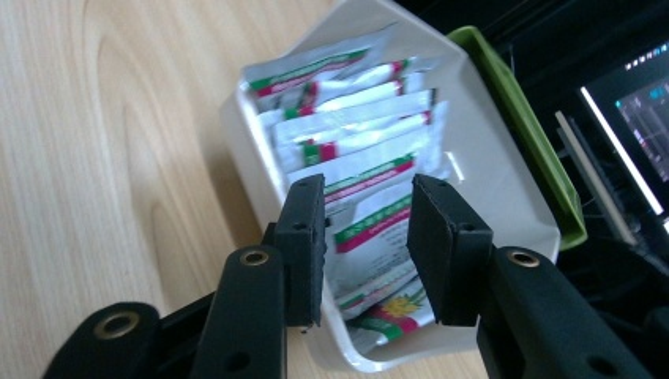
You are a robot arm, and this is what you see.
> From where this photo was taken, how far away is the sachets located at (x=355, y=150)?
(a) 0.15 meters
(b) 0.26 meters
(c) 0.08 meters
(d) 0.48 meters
(a) 0.15 meters
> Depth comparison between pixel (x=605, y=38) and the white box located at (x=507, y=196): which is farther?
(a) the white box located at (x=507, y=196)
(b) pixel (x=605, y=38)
(b) pixel (x=605, y=38)
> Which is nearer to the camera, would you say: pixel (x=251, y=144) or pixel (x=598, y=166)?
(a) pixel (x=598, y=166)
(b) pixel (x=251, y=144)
(b) pixel (x=251, y=144)
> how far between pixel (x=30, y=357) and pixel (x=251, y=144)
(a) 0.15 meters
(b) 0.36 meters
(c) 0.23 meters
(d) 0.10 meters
(d) 0.10 meters
